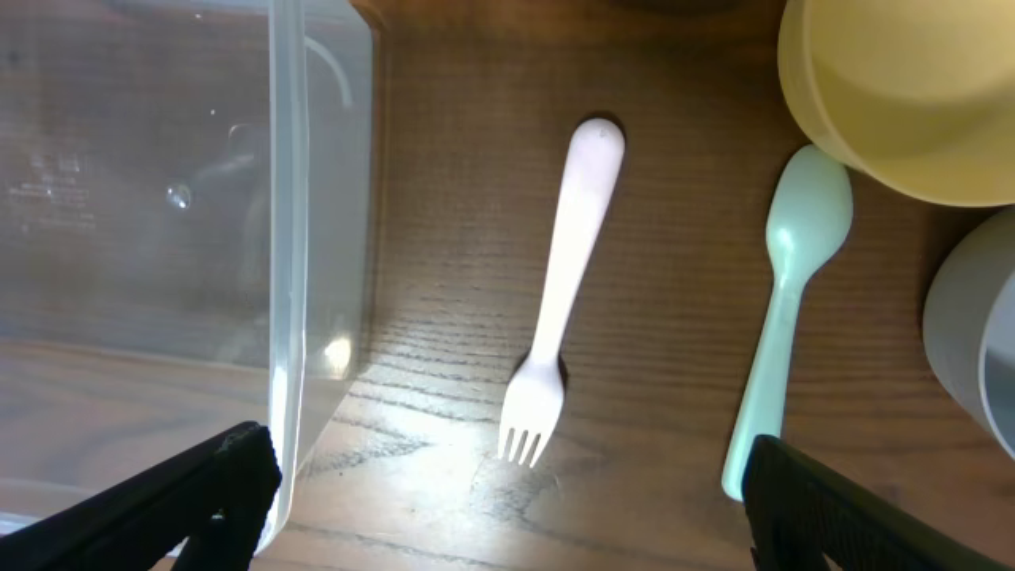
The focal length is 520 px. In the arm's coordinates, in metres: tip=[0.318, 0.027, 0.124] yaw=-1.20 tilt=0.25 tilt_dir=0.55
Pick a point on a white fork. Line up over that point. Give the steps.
White fork: at (554, 302)
Where the gripper would land: (518, 306)
Error right in the image ≈ 0.016 m
Error up in the image ≈ 0.003 m
Image right, in the arm's axes = (cos(yaw), sin(yaw)) = (cos(-1.20), sin(-1.20)) = (0.362, -0.932)
Image up, in the arm's axes = (-sin(yaw), cos(yaw)) = (0.932, 0.362)
Move = error right * image right + error up * image up = 0.016 * (0.362, -0.932) + 0.003 * (0.932, 0.362) = (0.009, -0.014) m
New position = tip + move = (0.318, 0.027) + (0.009, -0.014) = (0.327, 0.013) m
Length of the move = sqrt(0.009^2 + (-0.014)^2) = 0.017 m
Lined up before the move (within 0.02 m)? 0.017 < 0.02, so yes
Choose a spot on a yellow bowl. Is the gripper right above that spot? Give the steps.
Yellow bowl: at (904, 95)
Where the gripper would land: (518, 306)
Error right in the image ≈ 0.152 m
Error up in the image ≈ 0.088 m
Image right, in the arm's axes = (cos(yaw), sin(yaw)) = (cos(-1.20), sin(-1.20)) = (0.362, -0.932)
Image up, in the arm's axes = (-sin(yaw), cos(yaw)) = (0.932, 0.362)
Move = error right * image right + error up * image up = 0.152 * (0.362, -0.932) + 0.088 * (0.932, 0.362) = (0.137, -0.110) m
New position = tip + move = (0.318, 0.027) + (0.137, -0.110) = (0.455, -0.083) m
Length of the move = sqrt(0.137^2 + (-0.110)^2) = 0.176 m
Lined up (within 0.02 m)? 0.176 >= 0.02, so no
